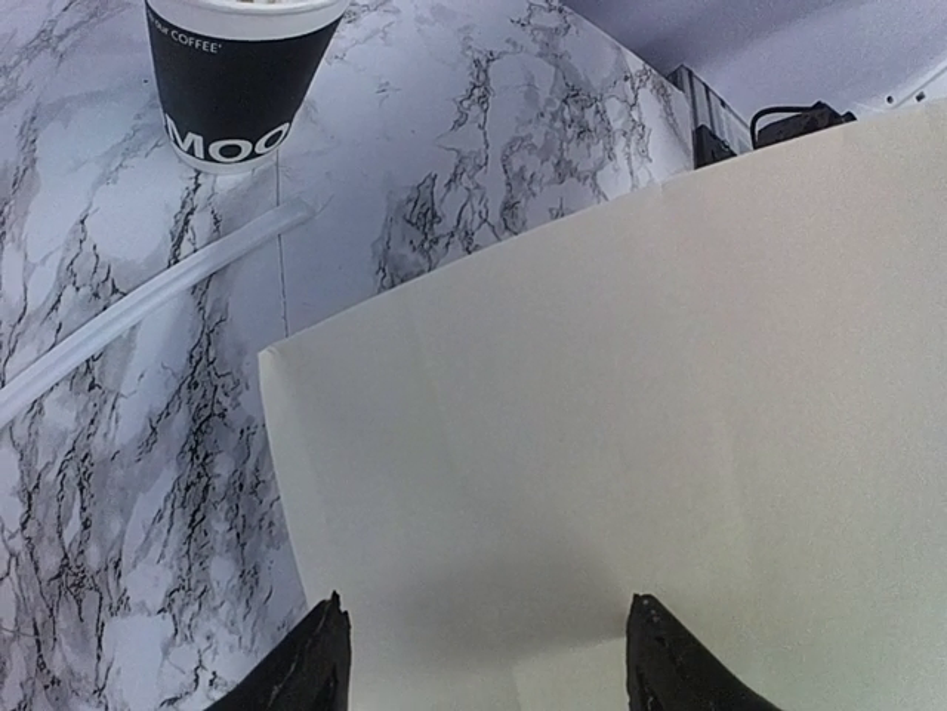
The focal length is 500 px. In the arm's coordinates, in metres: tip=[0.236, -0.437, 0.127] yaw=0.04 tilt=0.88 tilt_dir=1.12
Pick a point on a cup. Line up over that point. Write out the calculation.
Cup: pixel (234, 59)
Going straight down, the gripper lands at: (424, 603)
Gap right in the picture ~ -0.078 m
Gap up in the picture ~ 0.163 m
Picture right, in the arm's axes = (cos(yaw), sin(yaw)) = (cos(0.04), sin(0.04)) = (0.999, 0.040)
Picture up, in the arm's axes = (-sin(yaw), cos(yaw)) = (-0.040, 0.999)
Move = gap right * picture right + gap up * picture up = -0.078 * (0.999, 0.040) + 0.163 * (-0.040, 0.999) = (-0.084, 0.160) m
Target = tip + move = (0.236, -0.437) + (-0.084, 0.160) = (0.152, -0.277) m
Length of the move = sqrt((-0.084)**2 + 0.160**2) = 0.181 m
Lined up before the move (within 0.02 m)? 0.181 >= 0.02, so no
